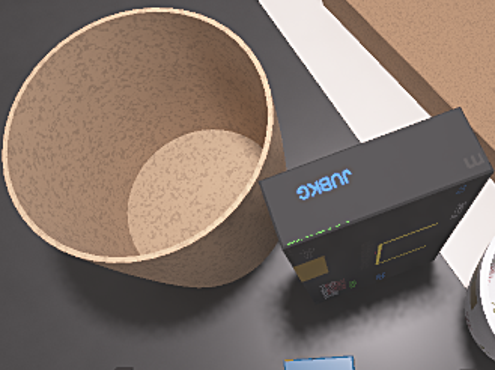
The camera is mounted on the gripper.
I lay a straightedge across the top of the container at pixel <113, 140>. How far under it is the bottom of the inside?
11.2 cm.
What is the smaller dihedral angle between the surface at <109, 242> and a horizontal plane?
86 degrees.
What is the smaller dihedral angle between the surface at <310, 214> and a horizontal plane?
0 degrees.
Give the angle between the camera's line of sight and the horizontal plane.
67 degrees.
